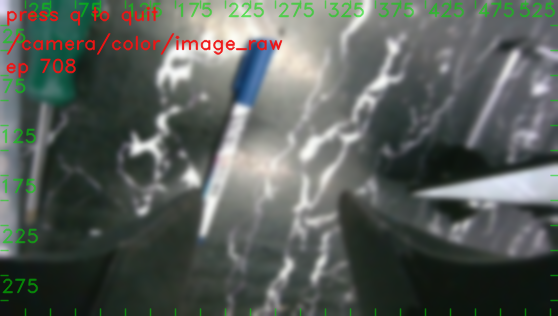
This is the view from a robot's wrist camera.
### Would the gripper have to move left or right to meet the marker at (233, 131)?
left

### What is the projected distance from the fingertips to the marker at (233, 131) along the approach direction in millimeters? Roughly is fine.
46

